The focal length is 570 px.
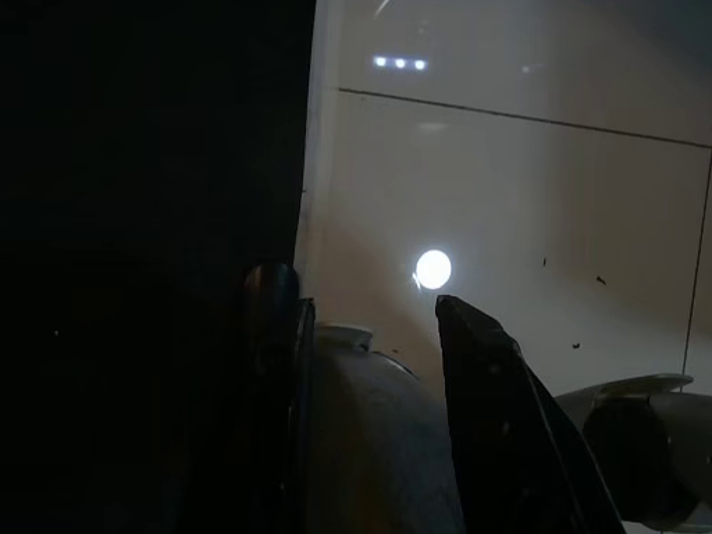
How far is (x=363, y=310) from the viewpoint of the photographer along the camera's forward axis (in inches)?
27.40

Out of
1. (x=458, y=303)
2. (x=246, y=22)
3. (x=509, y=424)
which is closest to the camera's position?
(x=509, y=424)

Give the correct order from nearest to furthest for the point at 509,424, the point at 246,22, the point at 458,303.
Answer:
the point at 509,424 → the point at 458,303 → the point at 246,22

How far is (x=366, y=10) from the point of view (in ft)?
2.22

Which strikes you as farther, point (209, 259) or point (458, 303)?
point (209, 259)

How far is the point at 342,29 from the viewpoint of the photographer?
0.67 m

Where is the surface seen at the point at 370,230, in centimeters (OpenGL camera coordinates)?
(1.8, 4.5, -69.2)

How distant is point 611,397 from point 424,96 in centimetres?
43.1

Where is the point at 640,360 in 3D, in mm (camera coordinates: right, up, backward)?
(399, -132, -804)

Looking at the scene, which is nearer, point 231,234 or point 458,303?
point 458,303

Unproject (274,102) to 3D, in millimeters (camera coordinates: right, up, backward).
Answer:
(-94, 191, -652)

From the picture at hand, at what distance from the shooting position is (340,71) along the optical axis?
26.43 inches

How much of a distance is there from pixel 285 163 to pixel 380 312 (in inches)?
8.38

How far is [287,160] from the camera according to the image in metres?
0.66

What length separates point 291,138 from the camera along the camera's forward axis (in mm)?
659

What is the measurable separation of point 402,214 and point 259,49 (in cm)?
25.6

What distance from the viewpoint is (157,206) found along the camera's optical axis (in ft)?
2.05

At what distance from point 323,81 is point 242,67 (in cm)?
9.4

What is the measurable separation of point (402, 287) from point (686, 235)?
0.43 m

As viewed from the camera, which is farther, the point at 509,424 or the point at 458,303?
the point at 458,303

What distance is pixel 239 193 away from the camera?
0.65 meters

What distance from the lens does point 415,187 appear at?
2.307 ft
